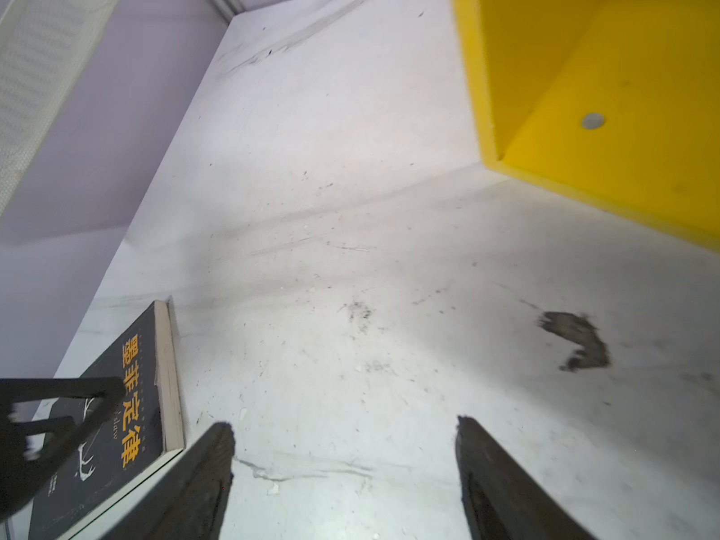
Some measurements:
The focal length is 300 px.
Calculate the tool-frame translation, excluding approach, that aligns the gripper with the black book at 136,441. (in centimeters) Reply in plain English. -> It's 17.6 cm left and 16.5 cm down in the gripper's frame.
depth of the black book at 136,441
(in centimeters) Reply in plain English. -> 26.7 cm or so.
